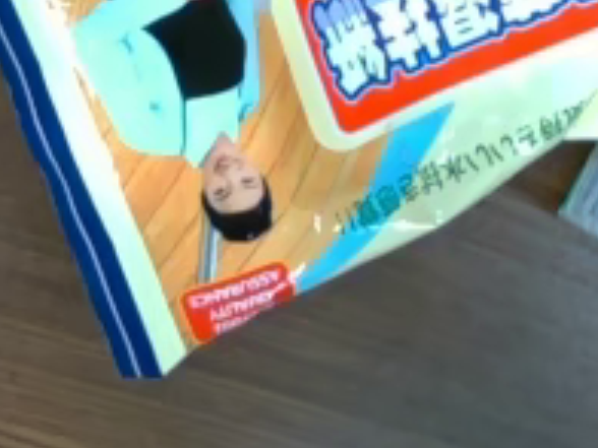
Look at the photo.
Q1. the depth at the point at (x=572, y=59)? Tell me briefly.
A1. About 257 millimetres.

Q2. Check if the point at (x=129, y=419) is closer to camera than the point at (x=334, y=32).
A2. no

Q3. Please give distance of the point at (x=495, y=65) from the point at (x=379, y=172). Tell me briefly.
A3. Around 40 millimetres.

